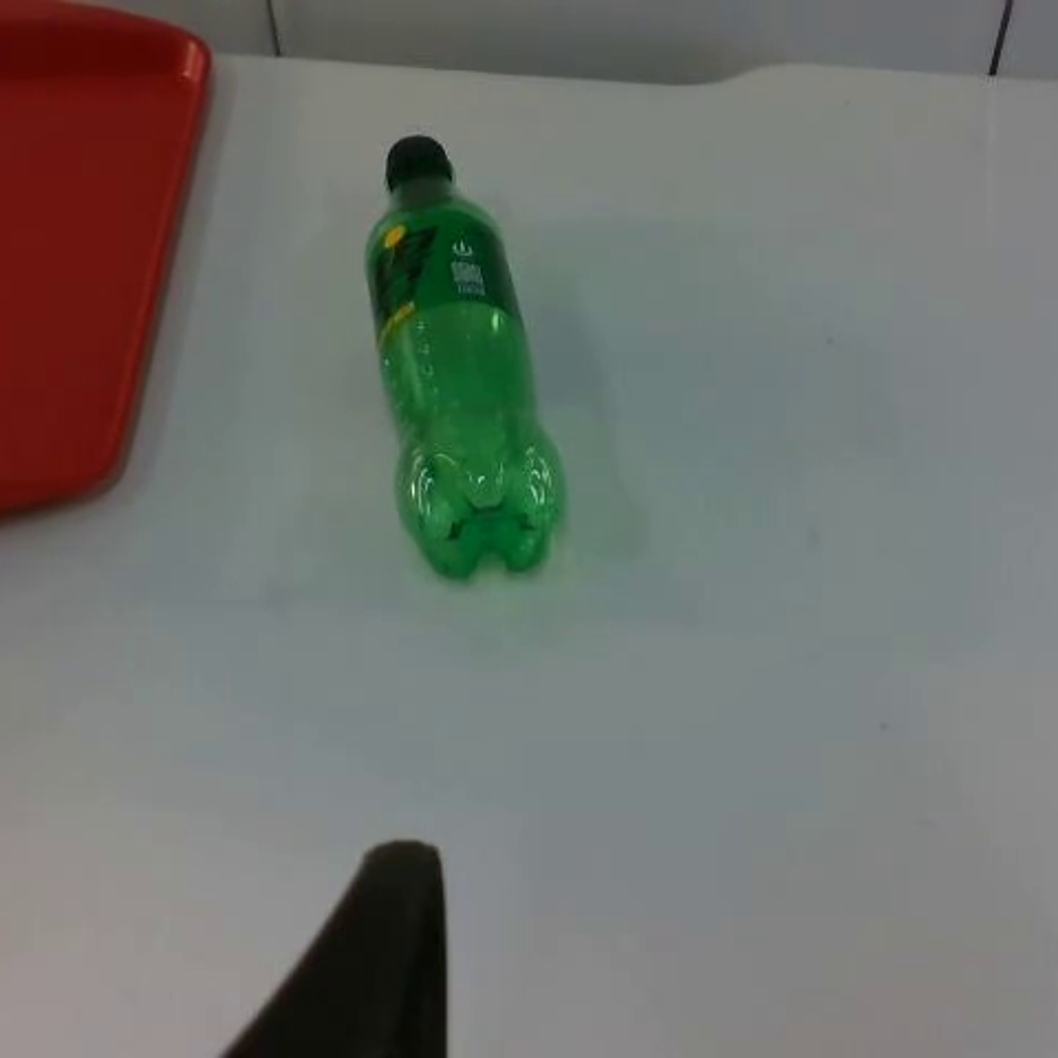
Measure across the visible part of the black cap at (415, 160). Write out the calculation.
Physical size ≈ 2.8 cm
Edges: (385, 166), (446, 155)
Size in the image = √((446 - 385)² + (166 - 155)²) = 62 px
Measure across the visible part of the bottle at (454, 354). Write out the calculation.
Physical size ≈ 5.7 cm
Edges: (381, 365), (526, 345)
Size in the image = √((526 - 381)² + (365 - 345)²) = 146 px
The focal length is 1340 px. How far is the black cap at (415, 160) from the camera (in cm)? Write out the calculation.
Depth = focal length · physical size / size in the image = 1340 · 2.8 / 62 = 60.5 cm
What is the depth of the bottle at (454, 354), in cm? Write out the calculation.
Depth = focal length · physical size / size in the image = 1340 · 5.7 / 146 = 52.3 cm
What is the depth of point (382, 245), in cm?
55.9
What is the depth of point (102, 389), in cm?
57.8
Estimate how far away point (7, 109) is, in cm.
72.1
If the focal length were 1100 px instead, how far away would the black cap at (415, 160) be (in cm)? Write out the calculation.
Depth = focal length · physical size / size in the image = 1100 · 2.8 / 62 = 49.7 cm
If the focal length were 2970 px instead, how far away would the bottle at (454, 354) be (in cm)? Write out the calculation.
Depth = focal length · physical size / size in the image = 2970 · 5.7 / 146 = 116.0 cm
